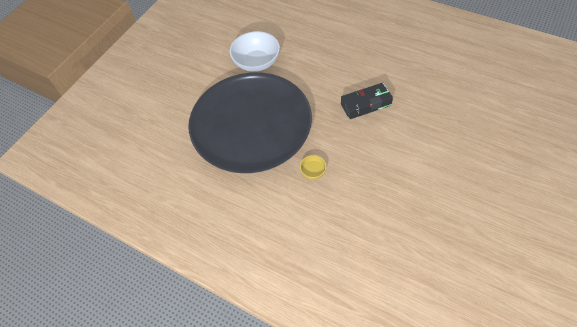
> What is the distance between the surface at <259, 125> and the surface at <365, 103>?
approximately 22.5 cm
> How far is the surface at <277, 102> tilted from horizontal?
approximately 0 deg
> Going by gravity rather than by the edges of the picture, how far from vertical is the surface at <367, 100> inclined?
approximately 90 deg
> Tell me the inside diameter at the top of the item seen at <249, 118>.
approximately 25.2 cm
